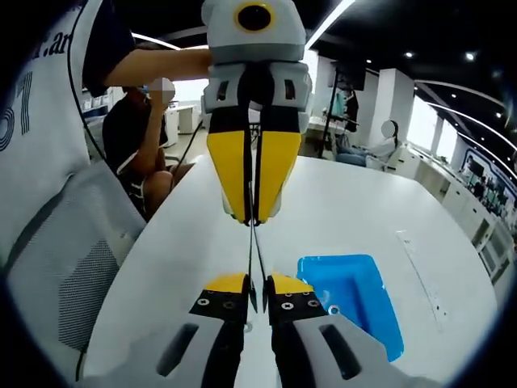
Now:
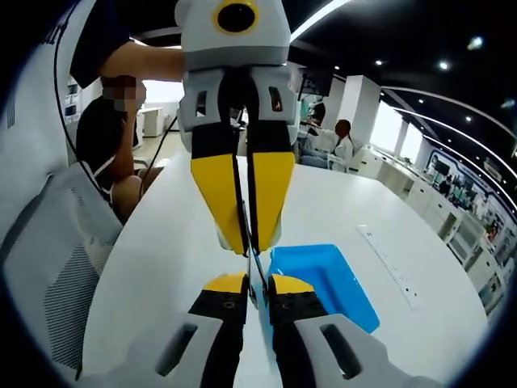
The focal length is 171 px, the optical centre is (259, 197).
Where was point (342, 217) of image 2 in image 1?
[380, 221]
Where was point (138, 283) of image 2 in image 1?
[155, 282]
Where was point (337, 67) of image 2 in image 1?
[369, 61]
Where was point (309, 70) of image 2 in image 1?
[341, 64]
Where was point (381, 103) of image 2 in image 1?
[416, 97]
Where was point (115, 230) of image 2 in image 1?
[138, 226]
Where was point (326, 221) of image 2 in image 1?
[363, 224]
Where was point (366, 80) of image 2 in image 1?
[399, 73]
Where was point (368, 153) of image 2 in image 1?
[406, 151]
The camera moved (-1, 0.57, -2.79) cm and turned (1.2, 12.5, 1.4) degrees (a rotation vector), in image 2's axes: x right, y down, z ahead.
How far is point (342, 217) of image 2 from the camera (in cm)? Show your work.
Same point in image 1: (380, 221)
Lens distortion: too large to triangulate
Estimated depth ≈ 45.3 cm
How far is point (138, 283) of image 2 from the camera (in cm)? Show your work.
Same point in image 1: (155, 282)
Lens distortion: too large to triangulate
Estimated depth ≈ 18.2 cm
